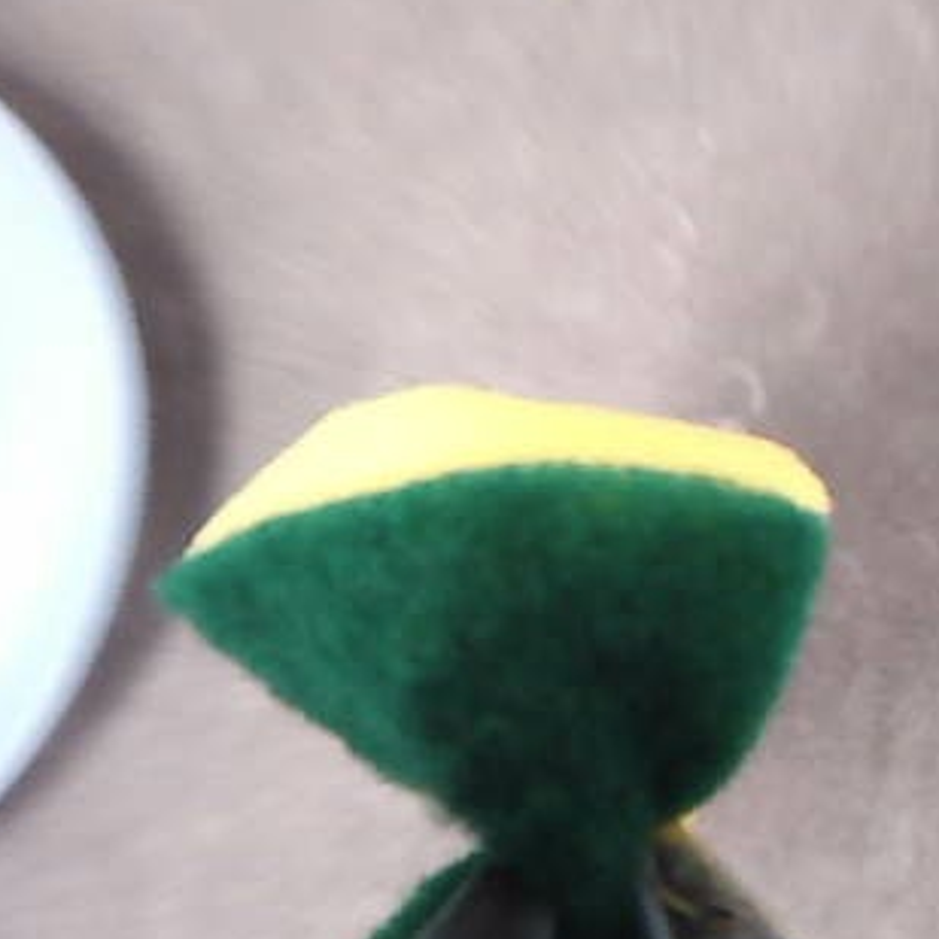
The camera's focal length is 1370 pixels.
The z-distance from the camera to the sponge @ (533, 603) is 4.4 in.
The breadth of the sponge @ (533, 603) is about 2.0 in.
